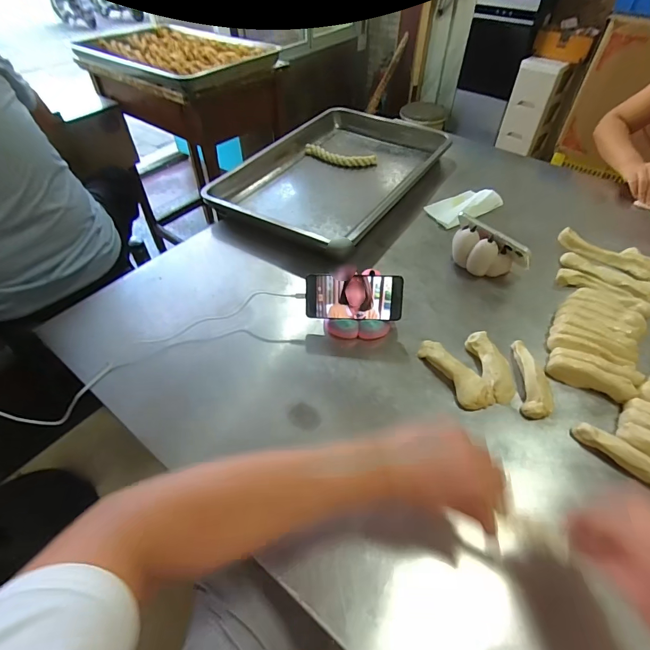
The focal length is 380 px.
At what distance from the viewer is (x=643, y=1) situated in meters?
1.431

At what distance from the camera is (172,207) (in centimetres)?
252.4

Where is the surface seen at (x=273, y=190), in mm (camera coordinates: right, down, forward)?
(-135, -353, 1003)

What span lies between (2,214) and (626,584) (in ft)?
3.562

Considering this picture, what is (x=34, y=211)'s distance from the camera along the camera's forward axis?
2.605 ft

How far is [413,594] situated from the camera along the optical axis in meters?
0.416

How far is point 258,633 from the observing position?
1.464ft

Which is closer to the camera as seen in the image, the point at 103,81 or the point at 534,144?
the point at 103,81

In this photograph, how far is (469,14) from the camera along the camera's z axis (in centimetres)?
193.0

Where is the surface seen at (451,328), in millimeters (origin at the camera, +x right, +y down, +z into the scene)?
(215, 7, 650)

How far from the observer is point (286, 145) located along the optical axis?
1121mm

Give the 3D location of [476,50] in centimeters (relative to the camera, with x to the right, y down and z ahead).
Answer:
(78.9, -142.4, 198.4)

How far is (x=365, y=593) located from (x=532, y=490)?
0.247 m

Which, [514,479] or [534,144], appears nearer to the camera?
[514,479]

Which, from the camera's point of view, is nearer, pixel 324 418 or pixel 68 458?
pixel 324 418

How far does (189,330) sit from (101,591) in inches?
18.50

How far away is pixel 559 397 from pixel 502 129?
193.5cm

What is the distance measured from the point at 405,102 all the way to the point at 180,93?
5.981 feet

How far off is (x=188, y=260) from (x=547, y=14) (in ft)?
7.258

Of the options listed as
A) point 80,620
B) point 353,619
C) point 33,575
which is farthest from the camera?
point 353,619

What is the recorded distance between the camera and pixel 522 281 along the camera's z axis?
2.456 feet

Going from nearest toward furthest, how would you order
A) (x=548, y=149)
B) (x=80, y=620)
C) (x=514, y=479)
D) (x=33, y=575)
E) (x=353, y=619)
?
(x=80, y=620) → (x=33, y=575) → (x=353, y=619) → (x=514, y=479) → (x=548, y=149)

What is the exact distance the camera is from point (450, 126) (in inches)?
87.09
